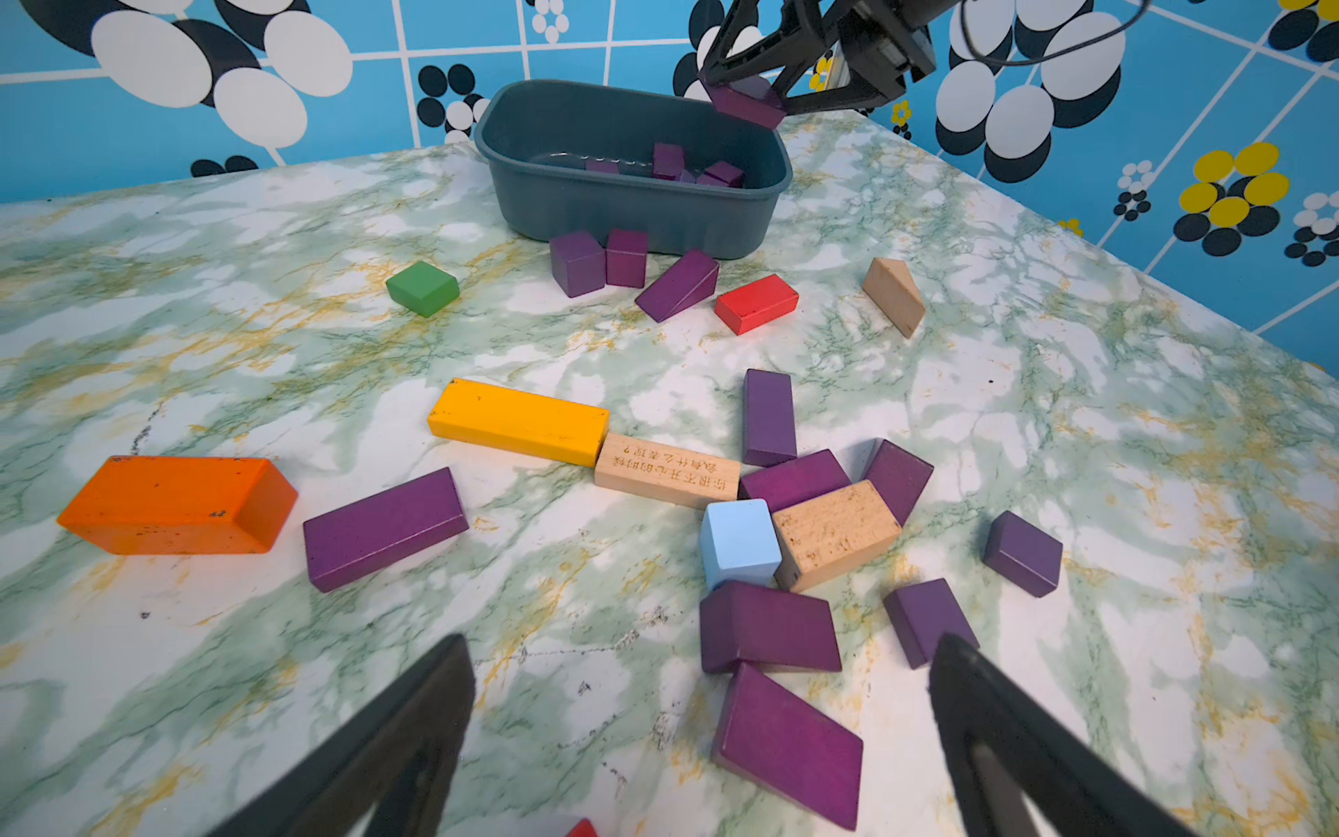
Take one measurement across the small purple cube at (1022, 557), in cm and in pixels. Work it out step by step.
Physical span ≈ 3.1 cm
Edge pixels: (1009, 580), (1039, 530)
Span in pixels = √((1039 - 1009)² + (580 - 530)²) = 58 px
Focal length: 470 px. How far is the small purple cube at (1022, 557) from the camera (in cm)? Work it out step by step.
Distance = focal length · physical span / span in pixels = 470 · 3.1 / 58 = 25.1 cm
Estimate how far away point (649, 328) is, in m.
0.34
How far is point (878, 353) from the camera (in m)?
0.35
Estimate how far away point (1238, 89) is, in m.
0.46
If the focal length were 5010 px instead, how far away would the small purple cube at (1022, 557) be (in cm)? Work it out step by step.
Distance = focal length · physical span / span in pixels = 5010 · 3.1 / 58 = 267.8 cm
